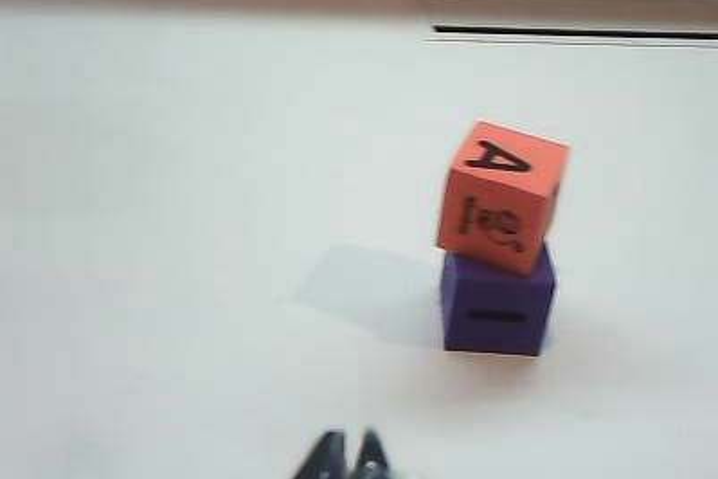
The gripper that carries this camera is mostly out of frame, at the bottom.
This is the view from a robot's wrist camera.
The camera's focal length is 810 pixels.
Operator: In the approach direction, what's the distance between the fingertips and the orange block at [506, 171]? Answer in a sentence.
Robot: The fingertips would come level with the orange block at [506, 171] after a forward move of 10.6 inches.
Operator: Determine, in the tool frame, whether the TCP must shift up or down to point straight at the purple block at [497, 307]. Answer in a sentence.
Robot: In the gripper frame, the vertical direction toward the purple block at [497, 307] is down.
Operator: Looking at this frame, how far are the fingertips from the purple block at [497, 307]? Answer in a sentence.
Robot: The purple block at [497, 307] sits 12.6 inches from the gripper's fingertips.
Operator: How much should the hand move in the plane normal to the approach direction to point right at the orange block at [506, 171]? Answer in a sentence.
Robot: The sideways and vertical offset from the gripper's axis to the orange block at [506, 171] is 1.7 inches to the right and 4.9 inches down.
